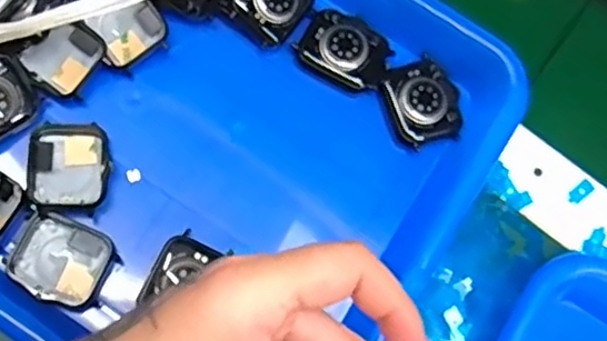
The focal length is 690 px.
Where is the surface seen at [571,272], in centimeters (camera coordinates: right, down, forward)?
(12.3, 4.8, 33.8)

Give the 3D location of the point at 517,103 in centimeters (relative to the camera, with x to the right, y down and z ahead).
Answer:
(10.4, -3.2, 35.6)

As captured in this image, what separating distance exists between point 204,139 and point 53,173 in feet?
0.25

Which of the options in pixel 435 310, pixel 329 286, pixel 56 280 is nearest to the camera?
pixel 329 286

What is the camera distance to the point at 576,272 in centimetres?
33.7

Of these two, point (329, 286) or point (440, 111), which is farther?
point (440, 111)

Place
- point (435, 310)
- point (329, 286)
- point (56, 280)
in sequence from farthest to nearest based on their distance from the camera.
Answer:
point (435, 310)
point (56, 280)
point (329, 286)

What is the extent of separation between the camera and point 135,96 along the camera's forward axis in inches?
13.57

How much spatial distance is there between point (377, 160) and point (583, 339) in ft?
0.44

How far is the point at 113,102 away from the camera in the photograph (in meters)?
0.34

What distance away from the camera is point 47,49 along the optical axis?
341 mm

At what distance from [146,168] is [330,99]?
101mm

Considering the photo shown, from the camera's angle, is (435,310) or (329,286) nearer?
(329,286)

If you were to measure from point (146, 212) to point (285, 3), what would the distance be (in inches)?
5.05

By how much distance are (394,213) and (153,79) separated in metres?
0.14

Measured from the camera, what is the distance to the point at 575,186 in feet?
1.26

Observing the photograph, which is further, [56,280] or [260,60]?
[260,60]

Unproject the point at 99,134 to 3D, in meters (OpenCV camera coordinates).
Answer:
(-0.102, -0.018, 0.336)

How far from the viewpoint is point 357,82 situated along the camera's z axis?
0.37 meters

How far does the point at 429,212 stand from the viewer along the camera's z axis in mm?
344

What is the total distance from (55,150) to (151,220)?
0.06m

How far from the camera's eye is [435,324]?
0.34 m

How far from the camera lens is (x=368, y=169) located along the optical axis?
0.36 metres
